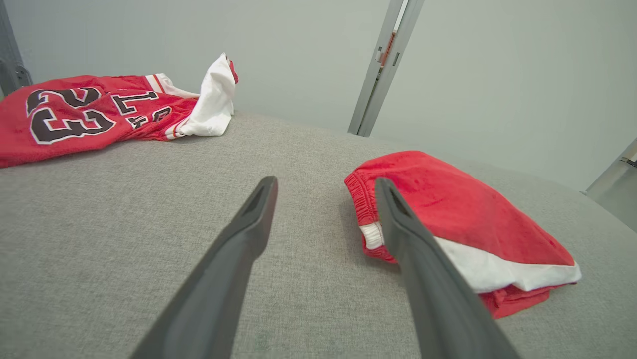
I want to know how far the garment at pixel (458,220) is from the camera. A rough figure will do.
approx. 19 cm
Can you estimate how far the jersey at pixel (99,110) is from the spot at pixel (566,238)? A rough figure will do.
approx. 65 cm
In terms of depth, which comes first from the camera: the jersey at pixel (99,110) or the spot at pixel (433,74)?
the jersey at pixel (99,110)
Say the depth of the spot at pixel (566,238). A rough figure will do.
approx. 33 cm
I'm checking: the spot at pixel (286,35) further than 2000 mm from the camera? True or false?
false
